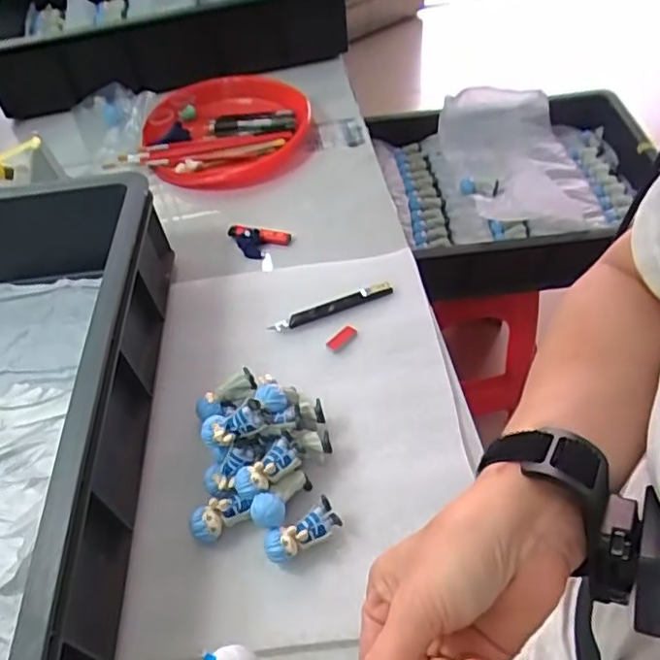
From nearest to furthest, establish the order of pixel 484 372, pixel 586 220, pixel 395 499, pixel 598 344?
1. pixel 598 344
2. pixel 395 499
3. pixel 586 220
4. pixel 484 372

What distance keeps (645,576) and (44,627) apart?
0.334m

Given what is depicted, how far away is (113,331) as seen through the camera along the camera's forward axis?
522 mm

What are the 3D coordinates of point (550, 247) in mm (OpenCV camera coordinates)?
(335, -126, 920)

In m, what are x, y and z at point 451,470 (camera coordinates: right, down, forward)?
(0.107, 0.123, 0.532)

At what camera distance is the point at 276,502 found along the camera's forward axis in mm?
489

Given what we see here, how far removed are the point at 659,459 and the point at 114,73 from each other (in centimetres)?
98.0

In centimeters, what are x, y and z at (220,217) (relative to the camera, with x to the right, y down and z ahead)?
(-14.1, -14.5, 78.4)

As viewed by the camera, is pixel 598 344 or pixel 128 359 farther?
pixel 128 359

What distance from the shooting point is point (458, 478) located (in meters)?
0.525

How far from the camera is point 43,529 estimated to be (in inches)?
16.14

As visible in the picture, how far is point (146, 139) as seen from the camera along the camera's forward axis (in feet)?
2.992

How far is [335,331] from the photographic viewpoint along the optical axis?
64.1 centimetres

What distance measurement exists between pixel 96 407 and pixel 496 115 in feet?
2.940

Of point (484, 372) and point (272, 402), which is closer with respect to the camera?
point (272, 402)

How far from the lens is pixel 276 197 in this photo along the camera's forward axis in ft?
2.534

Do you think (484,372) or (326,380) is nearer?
(326,380)

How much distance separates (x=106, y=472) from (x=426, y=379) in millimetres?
299

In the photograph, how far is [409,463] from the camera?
1.784 feet

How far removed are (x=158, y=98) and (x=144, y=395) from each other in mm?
537

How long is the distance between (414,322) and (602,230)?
0.459 metres

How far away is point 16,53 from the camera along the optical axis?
0.943 meters

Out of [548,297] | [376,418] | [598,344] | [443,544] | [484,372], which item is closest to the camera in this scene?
[443,544]
